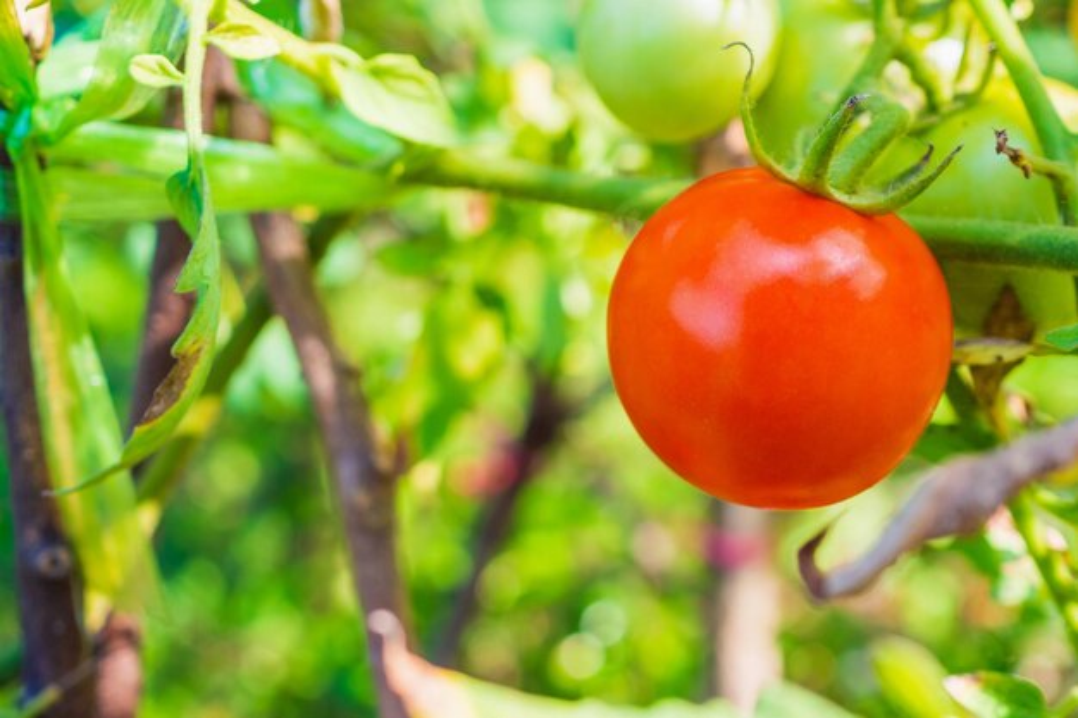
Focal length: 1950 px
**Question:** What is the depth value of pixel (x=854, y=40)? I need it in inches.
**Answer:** 16.0

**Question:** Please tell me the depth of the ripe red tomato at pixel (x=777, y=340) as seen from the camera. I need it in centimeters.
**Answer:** 33.2

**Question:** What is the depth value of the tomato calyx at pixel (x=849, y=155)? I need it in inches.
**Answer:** 13.5

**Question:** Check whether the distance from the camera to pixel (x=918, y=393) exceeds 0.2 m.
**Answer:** Yep.

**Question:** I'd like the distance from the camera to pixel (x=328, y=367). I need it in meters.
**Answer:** 0.442

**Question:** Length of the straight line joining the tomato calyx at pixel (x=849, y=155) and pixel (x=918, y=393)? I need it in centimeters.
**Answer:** 4.3

